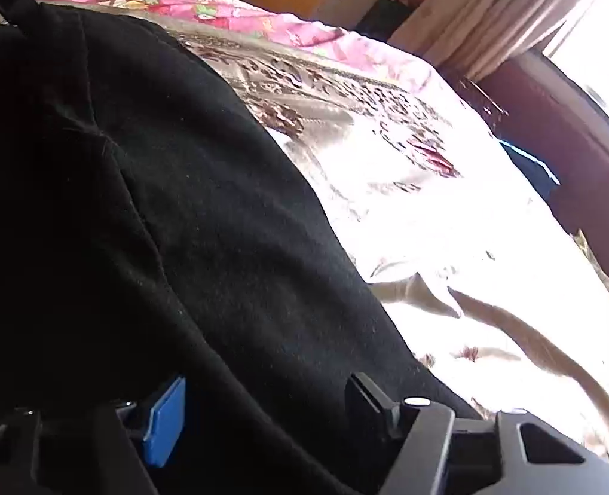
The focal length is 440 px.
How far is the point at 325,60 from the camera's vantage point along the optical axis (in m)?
0.680

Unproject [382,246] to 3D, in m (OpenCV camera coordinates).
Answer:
(0.063, -0.002, 0.354)

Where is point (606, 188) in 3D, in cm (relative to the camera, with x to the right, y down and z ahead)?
(133.3, -28.3, 163.2)

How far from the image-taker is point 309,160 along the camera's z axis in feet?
1.251

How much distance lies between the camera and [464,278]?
412 millimetres

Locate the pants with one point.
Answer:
(92, 232)

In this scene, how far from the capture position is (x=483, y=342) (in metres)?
0.365

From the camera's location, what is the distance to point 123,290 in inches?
5.43

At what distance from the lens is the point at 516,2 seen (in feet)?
5.634

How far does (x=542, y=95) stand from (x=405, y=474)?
2171mm

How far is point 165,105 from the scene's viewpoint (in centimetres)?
20.8

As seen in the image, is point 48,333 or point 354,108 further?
point 354,108

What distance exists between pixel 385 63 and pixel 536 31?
1345 millimetres

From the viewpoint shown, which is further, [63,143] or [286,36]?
[286,36]

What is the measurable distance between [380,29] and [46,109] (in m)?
2.297

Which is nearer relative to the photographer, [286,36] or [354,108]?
[354,108]

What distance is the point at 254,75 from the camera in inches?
18.31

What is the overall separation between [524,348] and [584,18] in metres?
2.204
